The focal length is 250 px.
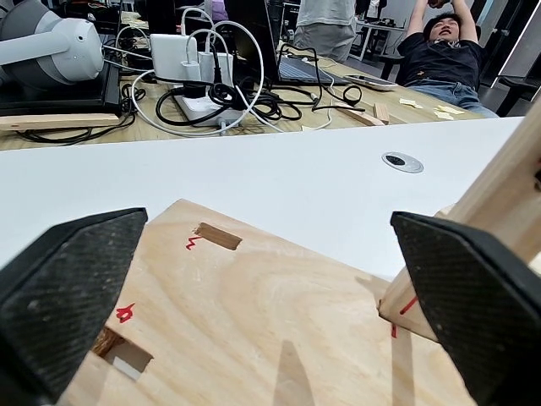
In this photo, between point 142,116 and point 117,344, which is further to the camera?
point 142,116

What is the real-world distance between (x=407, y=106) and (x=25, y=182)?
75.2 centimetres

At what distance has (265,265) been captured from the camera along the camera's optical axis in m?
0.174

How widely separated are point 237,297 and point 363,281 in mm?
86

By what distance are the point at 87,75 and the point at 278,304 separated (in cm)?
42.7

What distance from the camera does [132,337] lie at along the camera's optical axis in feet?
0.422

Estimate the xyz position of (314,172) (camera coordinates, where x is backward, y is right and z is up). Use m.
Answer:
(-0.322, 0.056, 0.050)

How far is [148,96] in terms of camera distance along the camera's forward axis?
45.7 centimetres

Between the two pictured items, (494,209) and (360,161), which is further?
(360,161)

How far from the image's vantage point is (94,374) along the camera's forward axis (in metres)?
0.115

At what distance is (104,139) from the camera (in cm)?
33.5

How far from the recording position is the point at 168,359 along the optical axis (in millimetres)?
124

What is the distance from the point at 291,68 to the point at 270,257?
2.497ft

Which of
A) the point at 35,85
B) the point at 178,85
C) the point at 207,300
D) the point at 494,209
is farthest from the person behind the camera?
the point at 178,85

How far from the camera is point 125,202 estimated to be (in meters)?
0.234

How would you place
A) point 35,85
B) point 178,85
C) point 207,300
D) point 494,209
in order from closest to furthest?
point 494,209, point 207,300, point 35,85, point 178,85

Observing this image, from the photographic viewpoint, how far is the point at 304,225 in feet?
0.794

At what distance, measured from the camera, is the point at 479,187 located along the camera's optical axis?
110 mm

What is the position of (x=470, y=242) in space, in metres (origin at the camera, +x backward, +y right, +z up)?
(-0.062, 0.049, -0.007)

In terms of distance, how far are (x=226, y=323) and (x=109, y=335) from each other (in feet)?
0.191

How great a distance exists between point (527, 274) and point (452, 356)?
0.029 metres

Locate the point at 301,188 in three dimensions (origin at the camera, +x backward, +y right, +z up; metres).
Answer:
(-0.290, 0.036, 0.027)
